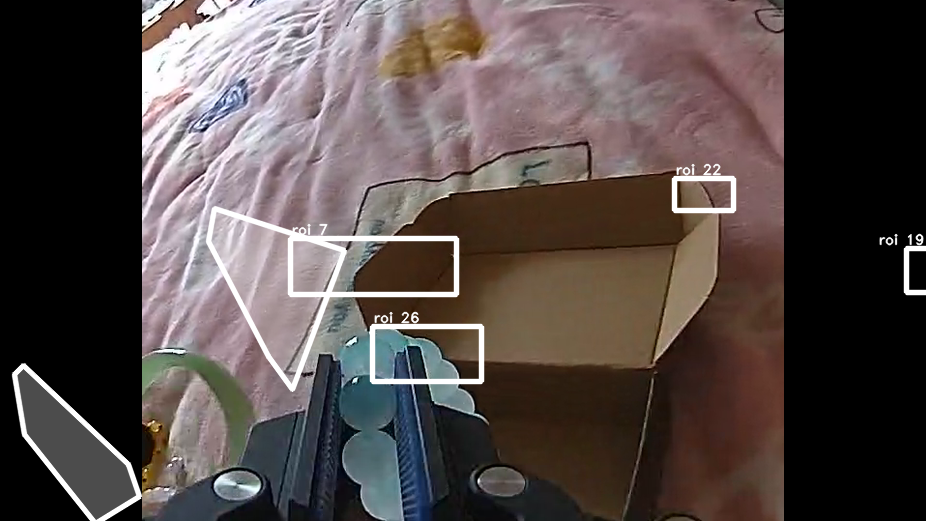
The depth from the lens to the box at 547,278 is 32.4 cm.
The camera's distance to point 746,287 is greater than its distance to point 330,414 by 16.9 cm.
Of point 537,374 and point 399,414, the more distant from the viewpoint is point 537,374.
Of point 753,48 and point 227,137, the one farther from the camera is point 227,137.
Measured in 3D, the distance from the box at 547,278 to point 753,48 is 22.5 cm.
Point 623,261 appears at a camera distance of 31.5 cm.
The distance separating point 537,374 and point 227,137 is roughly 60.7 cm.
